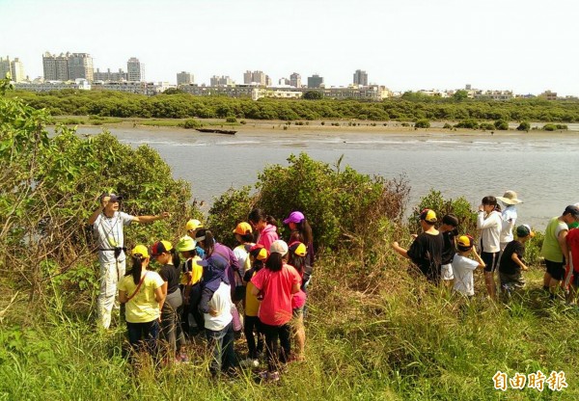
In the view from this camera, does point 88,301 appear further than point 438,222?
No

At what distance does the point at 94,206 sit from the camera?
6.76 m

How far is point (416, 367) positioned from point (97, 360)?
298 cm

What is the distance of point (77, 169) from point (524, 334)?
16.5 feet

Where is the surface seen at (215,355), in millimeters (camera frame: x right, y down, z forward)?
(-688, 1444, 4723)

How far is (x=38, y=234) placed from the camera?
6160mm

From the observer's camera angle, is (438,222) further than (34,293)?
Yes

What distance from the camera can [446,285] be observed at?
18.1 ft

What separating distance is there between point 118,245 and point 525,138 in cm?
4278

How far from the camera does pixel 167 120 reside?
52.9m

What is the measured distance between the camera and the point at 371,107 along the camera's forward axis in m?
65.5

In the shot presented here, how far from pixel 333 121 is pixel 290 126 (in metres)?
9.55

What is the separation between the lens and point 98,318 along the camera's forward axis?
5.60 m

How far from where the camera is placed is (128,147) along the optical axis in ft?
27.4

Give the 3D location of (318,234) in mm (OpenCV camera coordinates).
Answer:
(439, 511, 7562)

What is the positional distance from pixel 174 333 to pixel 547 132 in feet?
165

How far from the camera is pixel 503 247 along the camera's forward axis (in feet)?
22.3

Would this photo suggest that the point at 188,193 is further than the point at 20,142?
Yes

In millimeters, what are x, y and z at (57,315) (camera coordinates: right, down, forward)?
(-2511, 1248, 5480)

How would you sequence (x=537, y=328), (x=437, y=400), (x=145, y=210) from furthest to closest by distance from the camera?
(x=145, y=210)
(x=537, y=328)
(x=437, y=400)

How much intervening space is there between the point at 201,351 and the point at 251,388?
0.75 m

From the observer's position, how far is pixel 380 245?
7684mm

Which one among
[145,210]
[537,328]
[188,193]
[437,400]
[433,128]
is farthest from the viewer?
[433,128]
